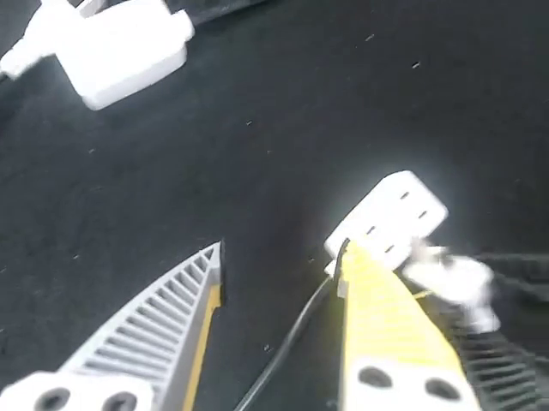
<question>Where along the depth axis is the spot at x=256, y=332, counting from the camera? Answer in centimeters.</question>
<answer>~18.3 cm</answer>
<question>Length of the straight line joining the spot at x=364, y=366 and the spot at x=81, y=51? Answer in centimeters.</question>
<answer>~16.9 cm</answer>
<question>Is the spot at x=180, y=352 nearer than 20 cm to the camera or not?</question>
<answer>yes</answer>
